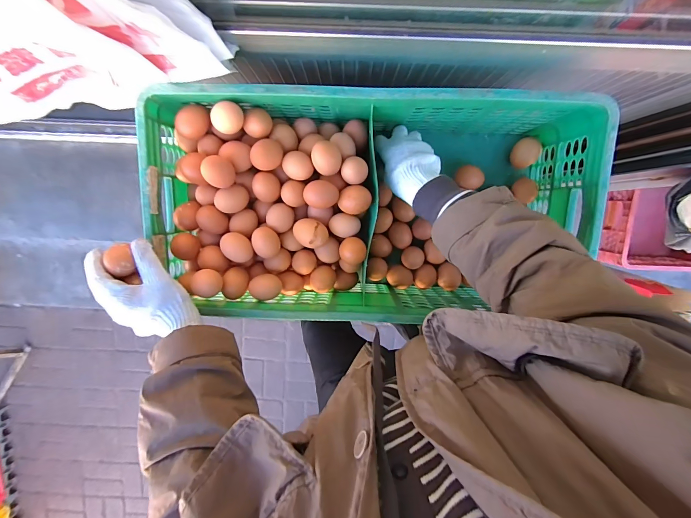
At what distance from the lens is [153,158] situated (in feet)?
1.496

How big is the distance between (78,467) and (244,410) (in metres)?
1.746

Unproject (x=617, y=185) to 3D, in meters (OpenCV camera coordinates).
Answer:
(0.866, -0.234, 1.003)

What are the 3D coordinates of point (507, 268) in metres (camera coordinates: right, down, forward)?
(0.177, 0.010, 0.346)

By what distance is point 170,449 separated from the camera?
0.343m

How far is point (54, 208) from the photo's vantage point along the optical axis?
1202 millimetres

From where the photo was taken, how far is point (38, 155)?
3.713 ft

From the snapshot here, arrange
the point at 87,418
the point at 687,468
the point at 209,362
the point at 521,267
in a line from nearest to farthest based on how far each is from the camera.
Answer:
the point at 687,468 → the point at 521,267 → the point at 209,362 → the point at 87,418

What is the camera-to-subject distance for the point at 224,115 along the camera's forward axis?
445 mm

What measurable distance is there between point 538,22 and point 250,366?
161.8cm

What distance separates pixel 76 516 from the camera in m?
1.607

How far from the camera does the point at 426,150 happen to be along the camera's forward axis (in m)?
0.506

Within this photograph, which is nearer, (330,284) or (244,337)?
(330,284)

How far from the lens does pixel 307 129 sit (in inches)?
20.02

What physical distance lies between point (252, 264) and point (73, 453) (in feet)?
5.519

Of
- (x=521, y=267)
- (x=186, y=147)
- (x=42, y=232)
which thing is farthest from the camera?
(x=42, y=232)

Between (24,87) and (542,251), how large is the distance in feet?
2.158

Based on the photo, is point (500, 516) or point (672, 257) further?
point (672, 257)

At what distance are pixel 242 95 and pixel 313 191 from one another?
0.527 ft

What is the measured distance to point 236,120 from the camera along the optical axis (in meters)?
0.454

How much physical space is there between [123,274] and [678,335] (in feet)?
1.914

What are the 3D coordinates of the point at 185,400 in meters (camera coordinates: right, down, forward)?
(-0.185, 0.163, 0.364)

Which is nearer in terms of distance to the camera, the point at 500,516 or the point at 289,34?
the point at 500,516
